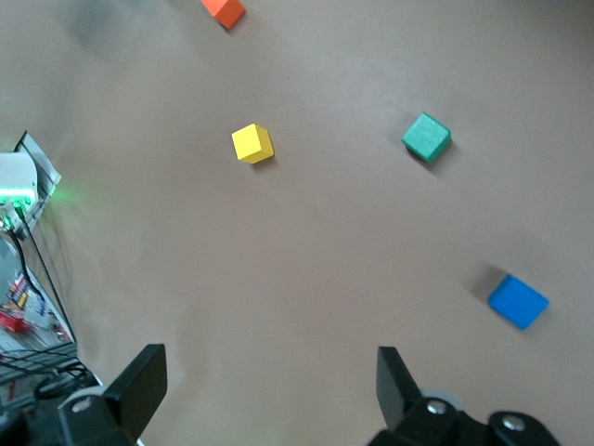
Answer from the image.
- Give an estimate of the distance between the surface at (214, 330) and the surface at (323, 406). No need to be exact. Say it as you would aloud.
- Twenty-five centimetres
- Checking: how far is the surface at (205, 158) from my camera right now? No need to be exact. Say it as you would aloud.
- Seventy-two centimetres
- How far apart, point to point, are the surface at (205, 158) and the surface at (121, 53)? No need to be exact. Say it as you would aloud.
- Thirty-six centimetres
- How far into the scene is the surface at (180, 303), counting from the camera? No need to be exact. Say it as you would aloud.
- Seventy-five centimetres
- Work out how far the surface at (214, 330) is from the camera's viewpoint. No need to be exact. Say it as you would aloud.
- Seventy-one centimetres
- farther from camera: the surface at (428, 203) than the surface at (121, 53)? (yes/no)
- No
